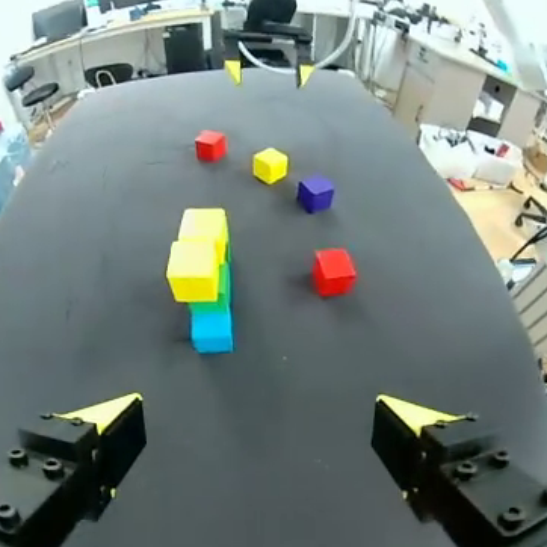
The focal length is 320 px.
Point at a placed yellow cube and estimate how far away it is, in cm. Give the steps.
Position in the image: (204, 224)
Edges: (179, 236), (227, 236)
Span in pixels = 227 - 179 = 48 px
Real span ~ 3.4 cm
Depth = focal length * real span / span in pixels = 320 * 3.4 / 48 = 22.7 cm
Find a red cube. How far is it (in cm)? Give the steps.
Position in the image: (336, 274)
Edges: (334, 250), (334, 295)
Span in pixels = 295 - 250 = 45 px
Real span ~ 4.2 cm
Depth = focal length * real span / span in pixels = 320 * 4.2 / 45 = 29.9 cm
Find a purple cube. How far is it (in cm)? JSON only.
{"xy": [315, 191], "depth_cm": 33.6}
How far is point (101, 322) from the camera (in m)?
0.28
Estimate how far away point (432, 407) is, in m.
0.23
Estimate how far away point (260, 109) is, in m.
0.51
